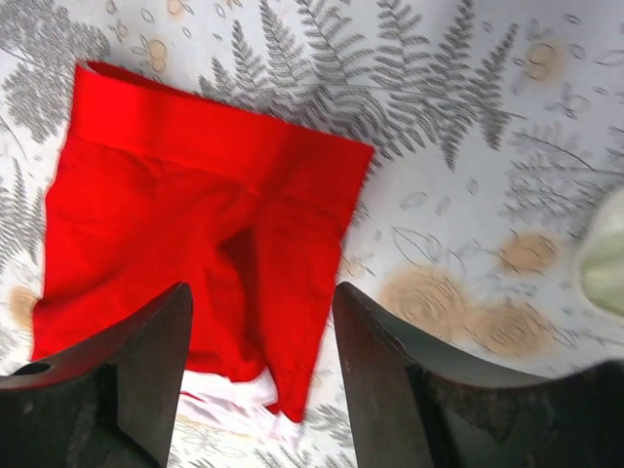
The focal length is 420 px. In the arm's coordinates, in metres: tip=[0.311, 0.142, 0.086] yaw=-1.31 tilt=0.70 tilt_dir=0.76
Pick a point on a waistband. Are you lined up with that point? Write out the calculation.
Waistband: at (135, 116)
Going straight down, the gripper lands at: (319, 236)
Gap right in the picture ≈ -0.097 m
Gap up in the picture ≈ 0.061 m
Picture right, in the arm's axes = (cos(yaw), sin(yaw)) = (cos(-1.31), sin(-1.31)) = (0.258, -0.966)
Picture up, in the arm's axes = (-sin(yaw), cos(yaw)) = (0.966, 0.258)
Move = gap right × picture right + gap up × picture up = -0.097 × (0.258, -0.966) + 0.061 × (0.966, 0.258) = (0.034, 0.109) m
New position = tip + move = (0.311, 0.142) + (0.034, 0.109) = (0.345, 0.251) m
Length of the move = √(0.034² + 0.109²) = 0.114 m
Lined up (within 0.02 m)? 0.114 ≥ 0.02, so no
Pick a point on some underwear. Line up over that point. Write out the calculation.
Underwear: at (201, 197)
Going straight down, the gripper lands at: (319, 236)
Gap right in the picture ≈ -0.064 m
Gap up in the picture ≈ 0.018 m
Picture right, in the arm's axes = (cos(yaw), sin(yaw)) = (cos(-1.31), sin(-1.31)) = (0.258, -0.966)
Picture up, in the arm's axes = (-sin(yaw), cos(yaw)) = (0.966, 0.258)
Move = gap right × picture right + gap up × picture up = -0.064 × (0.258, -0.966) + 0.018 × (0.966, 0.258) = (0.001, 0.066) m
New position = tip + move = (0.311, 0.142) + (0.001, 0.066) = (0.312, 0.208) m
Length of the move = √(0.001² + 0.066²) = 0.066 m
Lined up already (within 0.02 m)? 0.066 ≥ 0.02, so no
